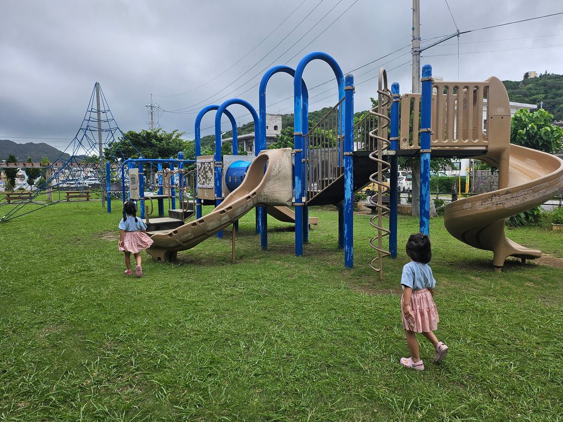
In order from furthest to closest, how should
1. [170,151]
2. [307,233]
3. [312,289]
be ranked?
[170,151] > [307,233] > [312,289]

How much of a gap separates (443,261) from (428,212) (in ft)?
6.60

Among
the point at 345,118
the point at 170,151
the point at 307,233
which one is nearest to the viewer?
the point at 345,118

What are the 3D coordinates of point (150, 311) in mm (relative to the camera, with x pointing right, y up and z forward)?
(-1542, -1181, 4496)

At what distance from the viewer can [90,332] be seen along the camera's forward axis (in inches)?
153

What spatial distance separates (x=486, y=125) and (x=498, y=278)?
97.3 inches

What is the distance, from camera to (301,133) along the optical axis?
7733 mm

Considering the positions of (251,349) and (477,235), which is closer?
(251,349)

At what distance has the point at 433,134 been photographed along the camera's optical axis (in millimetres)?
6025

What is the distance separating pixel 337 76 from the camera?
760cm

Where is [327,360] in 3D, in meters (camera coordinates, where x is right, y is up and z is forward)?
(0.39, -1.27, 3.26)

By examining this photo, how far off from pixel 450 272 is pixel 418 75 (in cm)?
882

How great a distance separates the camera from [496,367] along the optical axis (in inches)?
122

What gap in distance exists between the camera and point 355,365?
3.16 metres

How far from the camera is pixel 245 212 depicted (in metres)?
7.45

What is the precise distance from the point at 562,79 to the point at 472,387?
72037 millimetres

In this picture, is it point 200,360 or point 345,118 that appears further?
point 345,118

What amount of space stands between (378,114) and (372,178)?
1.35 m

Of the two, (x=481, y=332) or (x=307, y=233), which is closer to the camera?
(x=481, y=332)

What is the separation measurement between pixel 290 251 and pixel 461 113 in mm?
4263

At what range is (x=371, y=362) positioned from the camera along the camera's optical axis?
10.6ft

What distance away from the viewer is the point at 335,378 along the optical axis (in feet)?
9.75

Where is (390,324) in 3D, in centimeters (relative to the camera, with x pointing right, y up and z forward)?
(115, -119, 404)
